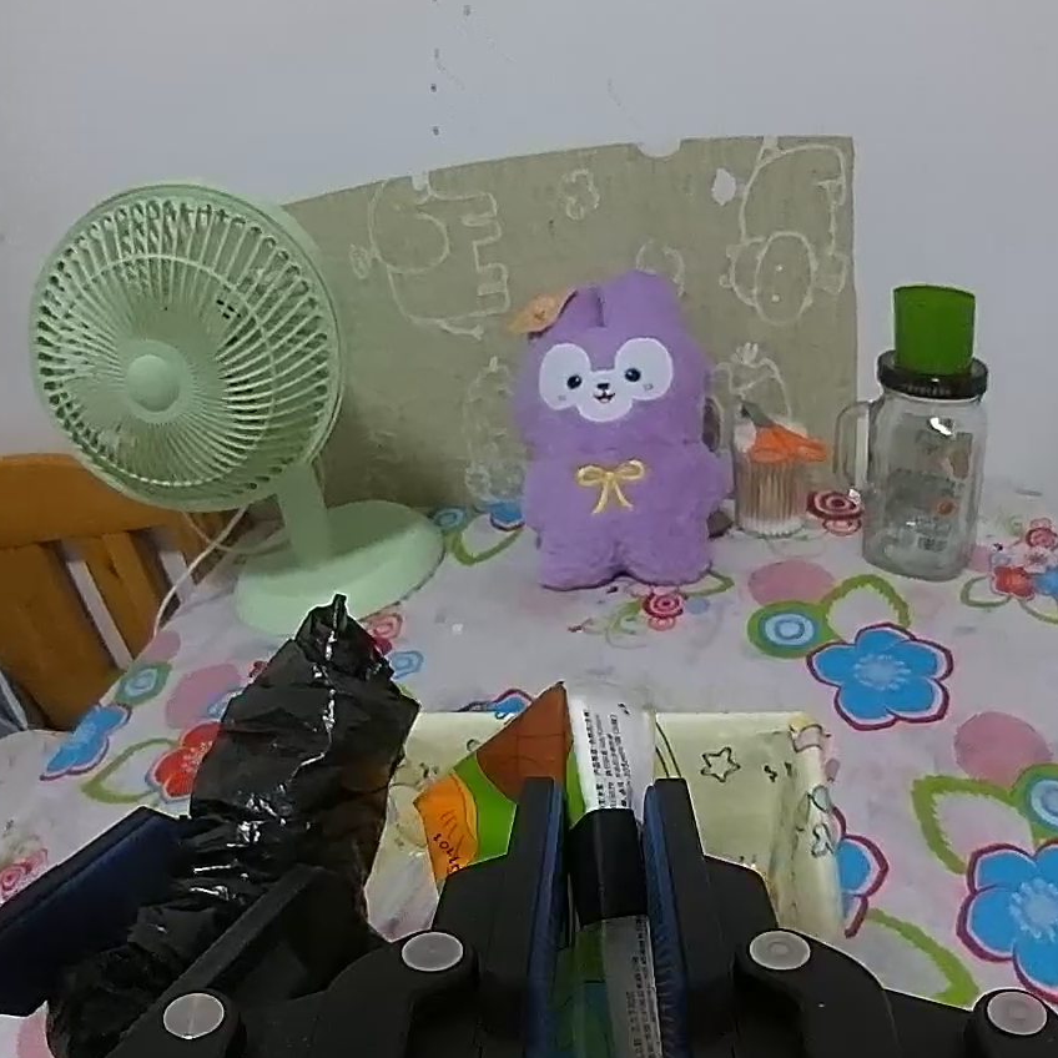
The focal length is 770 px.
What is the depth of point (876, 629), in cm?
45.0
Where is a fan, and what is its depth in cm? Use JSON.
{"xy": [196, 404], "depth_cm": 38.9}
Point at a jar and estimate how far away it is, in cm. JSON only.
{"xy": [926, 467], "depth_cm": 44.6}
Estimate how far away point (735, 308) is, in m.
0.55
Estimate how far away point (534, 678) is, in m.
0.46
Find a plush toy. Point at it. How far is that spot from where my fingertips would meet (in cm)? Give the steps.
Where the fingertips would meet: at (606, 821), depth: about 12.9 cm
Plush toy: at (614, 442), depth: about 49.1 cm
Ahead = object depth - fingertip depth = 49.1 - 12.9 = 36.2 cm
Right of the fingertips: about 0.8 cm
Down from the fingertips: about -14.5 cm
Distance = sqrt(ahead^2 + right^2 + down^2) = sqrt(36.2^2 + 0.8^2 + (-14.5)^2) = 39.0 cm
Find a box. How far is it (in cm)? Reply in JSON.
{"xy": [807, 816], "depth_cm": 22.5}
